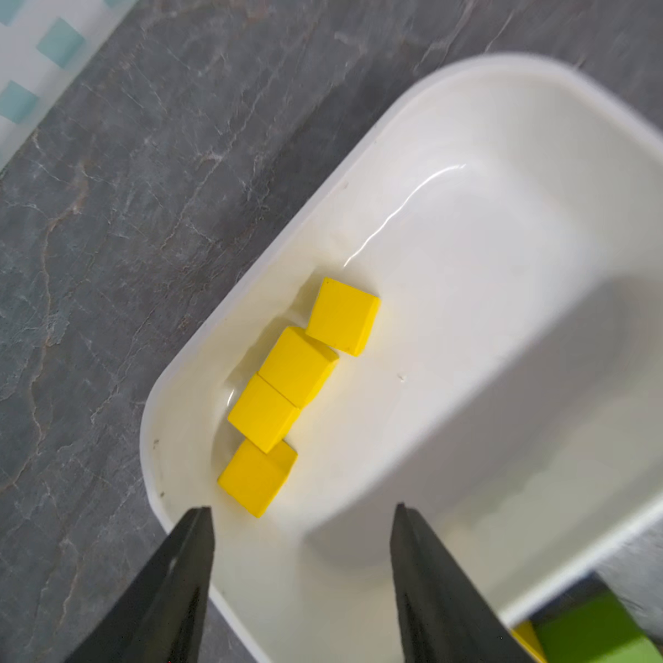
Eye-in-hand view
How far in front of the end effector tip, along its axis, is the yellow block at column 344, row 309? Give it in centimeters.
10.7 cm
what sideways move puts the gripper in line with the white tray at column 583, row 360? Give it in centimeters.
Right 14.1 cm
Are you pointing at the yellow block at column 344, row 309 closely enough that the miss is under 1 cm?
Nope
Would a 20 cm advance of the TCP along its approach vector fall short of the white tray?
Nope
